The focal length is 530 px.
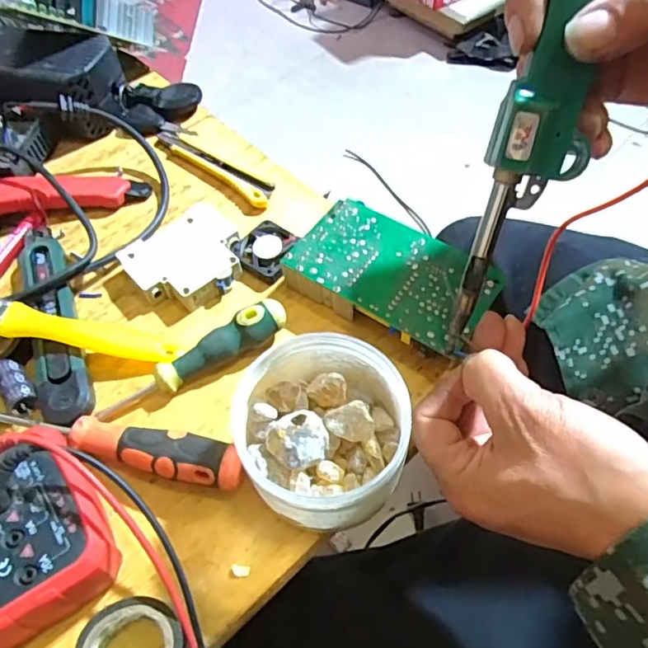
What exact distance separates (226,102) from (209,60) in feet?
0.541

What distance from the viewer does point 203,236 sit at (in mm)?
368

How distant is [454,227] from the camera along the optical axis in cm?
66.8

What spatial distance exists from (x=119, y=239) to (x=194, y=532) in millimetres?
223

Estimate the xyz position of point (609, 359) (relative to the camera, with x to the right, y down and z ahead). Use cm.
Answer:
(23.6, 2.9, 44.1)

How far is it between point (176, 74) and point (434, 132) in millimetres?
742

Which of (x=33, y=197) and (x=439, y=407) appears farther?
(x=33, y=197)

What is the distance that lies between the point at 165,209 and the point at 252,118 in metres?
0.997

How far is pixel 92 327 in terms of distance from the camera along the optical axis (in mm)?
327

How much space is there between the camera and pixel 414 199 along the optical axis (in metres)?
1.191

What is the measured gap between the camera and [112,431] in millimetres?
290

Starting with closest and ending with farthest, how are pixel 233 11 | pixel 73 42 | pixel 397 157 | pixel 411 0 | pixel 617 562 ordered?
pixel 617 562 < pixel 73 42 < pixel 397 157 < pixel 411 0 < pixel 233 11

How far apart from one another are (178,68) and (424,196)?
800 millimetres

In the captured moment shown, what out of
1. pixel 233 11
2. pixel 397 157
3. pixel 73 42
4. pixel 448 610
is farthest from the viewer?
pixel 233 11

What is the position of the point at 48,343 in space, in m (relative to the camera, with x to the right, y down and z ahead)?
(-0.168, 0.012, 0.325)

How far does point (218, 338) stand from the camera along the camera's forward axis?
31.8 centimetres

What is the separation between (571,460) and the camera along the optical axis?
22.2 cm

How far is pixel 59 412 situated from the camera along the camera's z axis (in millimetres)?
304

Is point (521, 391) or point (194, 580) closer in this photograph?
point (521, 391)

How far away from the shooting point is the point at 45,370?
0.319 metres

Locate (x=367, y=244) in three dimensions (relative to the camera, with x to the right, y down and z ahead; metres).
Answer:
(0.028, -0.051, 0.343)

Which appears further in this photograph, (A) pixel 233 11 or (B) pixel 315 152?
(A) pixel 233 11

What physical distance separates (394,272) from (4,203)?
11.26 inches
